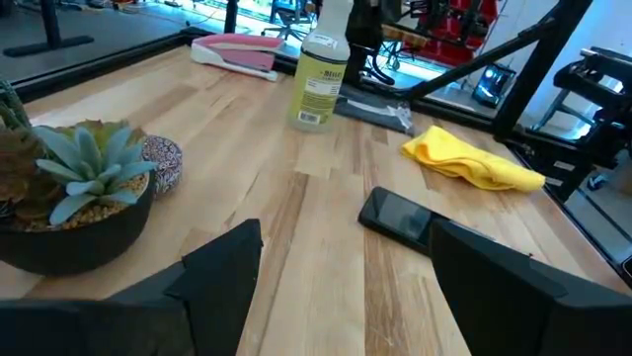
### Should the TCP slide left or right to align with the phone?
Right.

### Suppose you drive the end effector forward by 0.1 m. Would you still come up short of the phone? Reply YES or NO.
YES.

